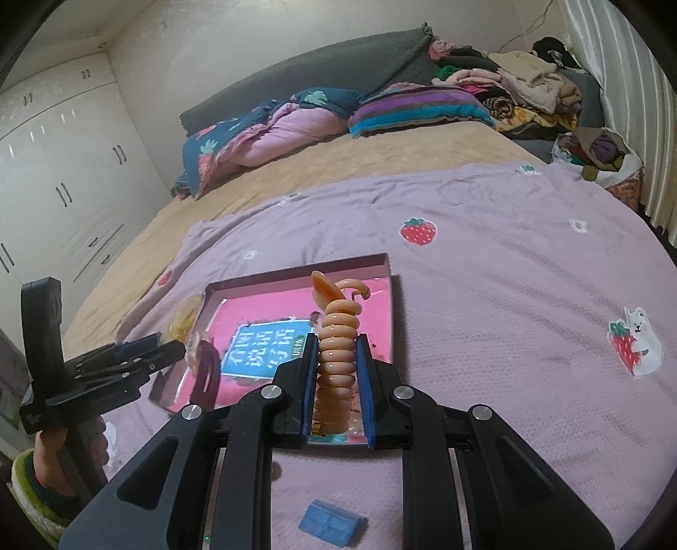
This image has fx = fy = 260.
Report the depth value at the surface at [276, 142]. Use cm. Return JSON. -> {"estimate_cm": 109.6}
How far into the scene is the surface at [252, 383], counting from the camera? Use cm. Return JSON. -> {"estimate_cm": 27.7}
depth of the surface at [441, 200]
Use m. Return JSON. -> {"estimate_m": 0.433}
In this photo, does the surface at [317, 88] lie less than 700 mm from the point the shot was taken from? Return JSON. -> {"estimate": false}
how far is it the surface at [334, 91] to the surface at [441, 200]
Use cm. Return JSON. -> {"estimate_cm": 97.4}
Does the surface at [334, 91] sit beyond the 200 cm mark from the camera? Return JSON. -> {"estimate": false}
